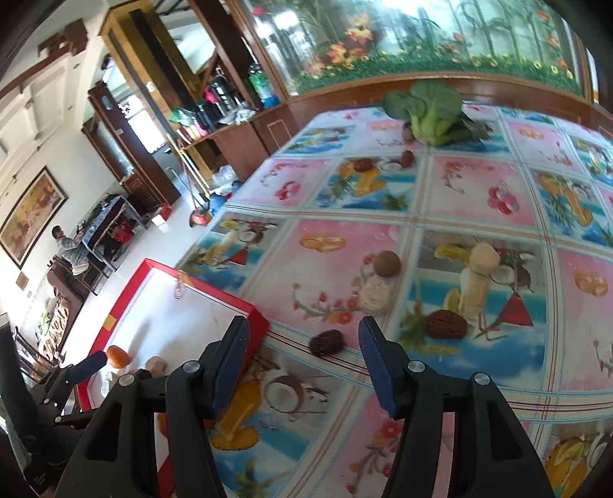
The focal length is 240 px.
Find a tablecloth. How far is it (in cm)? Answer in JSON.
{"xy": [329, 268], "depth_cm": 21.9}
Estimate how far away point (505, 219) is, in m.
0.165
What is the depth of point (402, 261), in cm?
19.1
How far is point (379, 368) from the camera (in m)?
0.082
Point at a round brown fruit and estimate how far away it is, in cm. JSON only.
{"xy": [387, 262], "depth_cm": 17.8}
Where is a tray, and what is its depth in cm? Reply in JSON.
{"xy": [260, 325], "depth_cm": 18.5}
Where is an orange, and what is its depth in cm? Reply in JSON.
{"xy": [117, 356], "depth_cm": 20.1}
